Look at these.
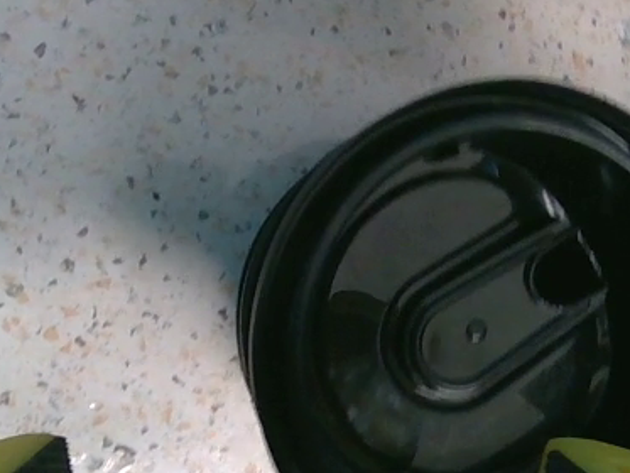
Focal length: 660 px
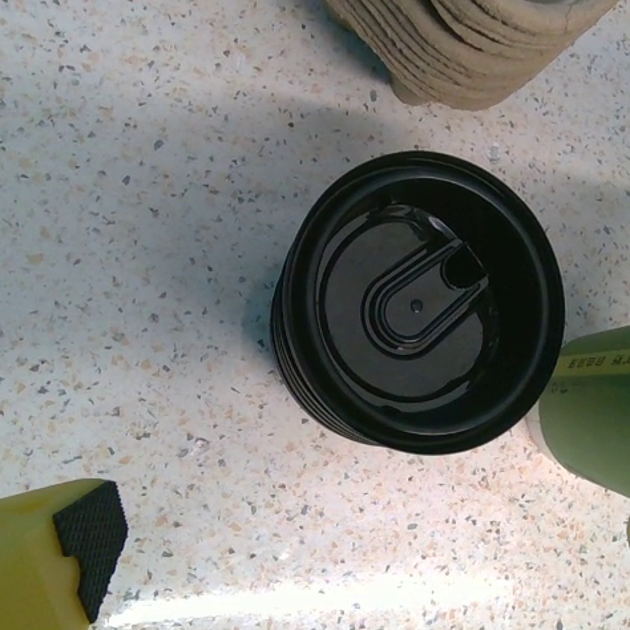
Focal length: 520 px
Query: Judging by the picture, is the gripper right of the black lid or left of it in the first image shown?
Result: left
